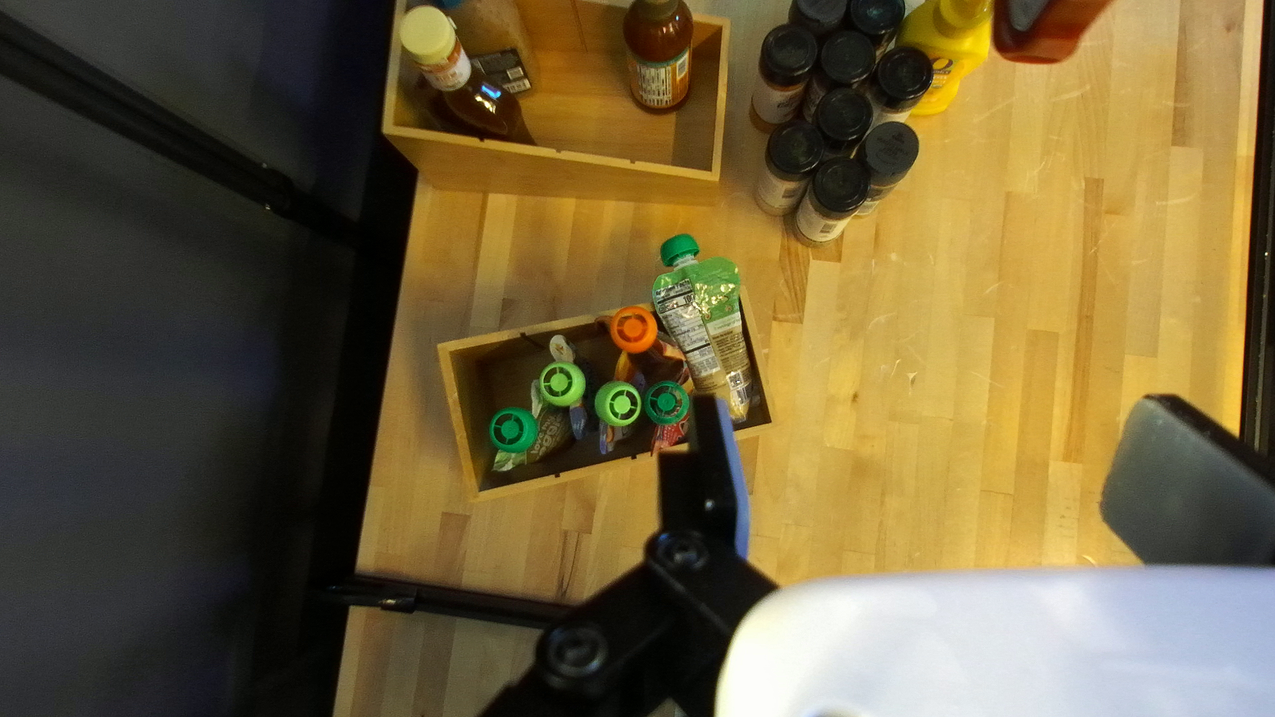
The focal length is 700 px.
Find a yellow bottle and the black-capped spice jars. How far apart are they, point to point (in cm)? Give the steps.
Yellow bottle: pixel (949, 54), depth ≈ 55.4 cm
Black-capped spice jars: pixel (845, 120), depth ≈ 55.1 cm
Difference in the image plane ≈ 9.8 cm
Depth difference = 55.4 − 55.1 = 0.3 cm
Distance = √(difference in the image plane² + depth difference²) = √(9.8² + 0.3²) = 9.8 cm
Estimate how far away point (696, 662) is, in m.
0.11
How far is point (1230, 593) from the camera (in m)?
0.08
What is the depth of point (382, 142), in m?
0.91
